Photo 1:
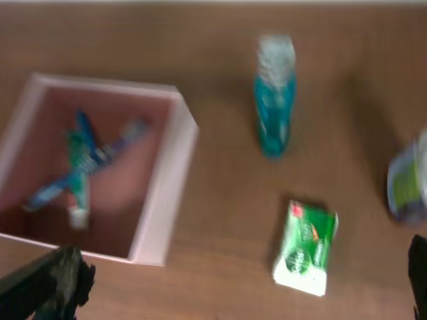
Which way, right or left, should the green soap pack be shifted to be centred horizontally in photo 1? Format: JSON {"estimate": "left"}
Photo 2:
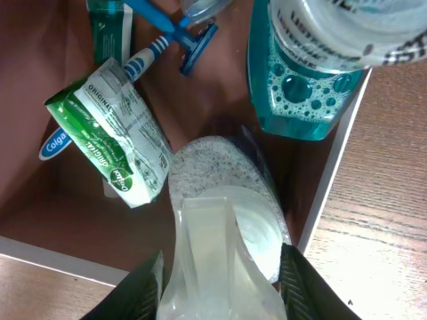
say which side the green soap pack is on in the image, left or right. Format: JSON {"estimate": "left"}
